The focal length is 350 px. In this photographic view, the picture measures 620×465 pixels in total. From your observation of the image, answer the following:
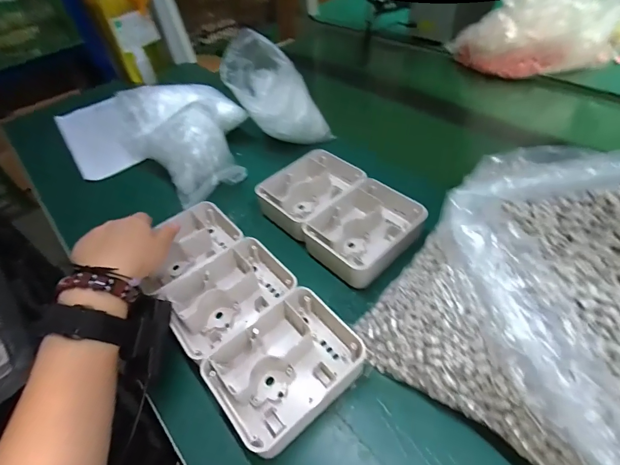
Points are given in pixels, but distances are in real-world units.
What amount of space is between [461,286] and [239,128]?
1.585 feet

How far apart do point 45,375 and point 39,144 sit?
22.41 inches

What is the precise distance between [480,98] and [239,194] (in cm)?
58.6

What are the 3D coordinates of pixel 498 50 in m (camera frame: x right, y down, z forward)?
(0.369, -0.356, 0.686)

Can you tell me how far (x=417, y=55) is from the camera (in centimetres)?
83.9

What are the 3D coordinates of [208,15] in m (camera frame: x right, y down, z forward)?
(-0.524, -1.118, 1.807)

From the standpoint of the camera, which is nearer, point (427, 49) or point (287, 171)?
point (287, 171)

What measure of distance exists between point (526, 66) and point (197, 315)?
750 millimetres

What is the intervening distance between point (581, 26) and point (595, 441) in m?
0.69

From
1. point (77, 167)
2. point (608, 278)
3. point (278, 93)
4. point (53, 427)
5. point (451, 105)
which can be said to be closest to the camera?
point (53, 427)

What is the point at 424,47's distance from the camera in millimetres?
830

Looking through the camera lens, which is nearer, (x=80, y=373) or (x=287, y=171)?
(x=80, y=373)

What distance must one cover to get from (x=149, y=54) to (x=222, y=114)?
39.5 cm

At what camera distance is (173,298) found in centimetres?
37.6

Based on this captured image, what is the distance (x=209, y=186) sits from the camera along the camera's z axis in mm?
472

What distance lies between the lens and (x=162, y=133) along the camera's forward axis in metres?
0.52

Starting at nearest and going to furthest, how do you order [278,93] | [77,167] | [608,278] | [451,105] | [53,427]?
[53,427]
[608,278]
[278,93]
[77,167]
[451,105]

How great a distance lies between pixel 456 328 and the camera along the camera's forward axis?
0.28m

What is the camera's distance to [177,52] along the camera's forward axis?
0.85 m

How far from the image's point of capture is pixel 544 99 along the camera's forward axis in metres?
0.70

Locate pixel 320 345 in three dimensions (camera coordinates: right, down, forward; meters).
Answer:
(0.011, 0.115, 0.356)

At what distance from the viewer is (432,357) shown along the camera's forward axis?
291mm

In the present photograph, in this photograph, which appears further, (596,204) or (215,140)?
(215,140)
